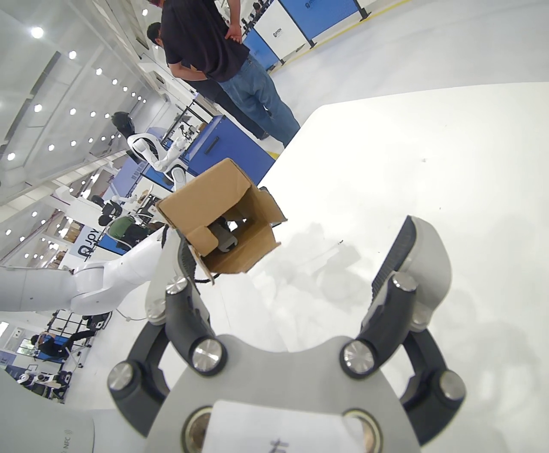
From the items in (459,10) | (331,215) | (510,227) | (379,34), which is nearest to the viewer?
(510,227)

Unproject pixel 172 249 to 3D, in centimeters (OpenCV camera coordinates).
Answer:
(-5.5, 1.6, 10.5)

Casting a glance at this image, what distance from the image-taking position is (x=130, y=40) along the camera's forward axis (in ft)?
15.76

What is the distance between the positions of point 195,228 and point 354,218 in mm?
310

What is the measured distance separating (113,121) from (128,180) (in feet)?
9.66

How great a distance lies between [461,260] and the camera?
25.8cm

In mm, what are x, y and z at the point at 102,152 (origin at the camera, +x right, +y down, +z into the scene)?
(-5008, -1839, 5533)

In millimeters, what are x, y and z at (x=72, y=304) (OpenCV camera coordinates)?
(-452, 187, 414)

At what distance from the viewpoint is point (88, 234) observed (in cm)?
410.5

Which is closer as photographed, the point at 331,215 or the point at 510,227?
the point at 510,227

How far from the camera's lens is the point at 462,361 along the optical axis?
0.685 feet

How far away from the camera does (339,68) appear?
2619 mm

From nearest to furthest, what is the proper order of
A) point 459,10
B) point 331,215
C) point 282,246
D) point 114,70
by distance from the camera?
point 331,215
point 282,246
point 459,10
point 114,70

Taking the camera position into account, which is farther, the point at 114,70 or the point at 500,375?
the point at 114,70

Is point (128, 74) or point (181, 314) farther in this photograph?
point (128, 74)

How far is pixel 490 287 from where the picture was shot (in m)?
0.23

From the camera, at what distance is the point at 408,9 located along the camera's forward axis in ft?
7.36

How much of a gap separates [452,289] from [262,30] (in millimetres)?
5720

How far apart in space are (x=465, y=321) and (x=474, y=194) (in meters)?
0.17

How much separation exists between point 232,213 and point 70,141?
293.49 inches

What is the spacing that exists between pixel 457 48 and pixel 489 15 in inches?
15.63

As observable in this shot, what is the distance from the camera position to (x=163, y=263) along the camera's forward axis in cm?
9.8

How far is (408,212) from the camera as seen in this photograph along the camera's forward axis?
0.34 m
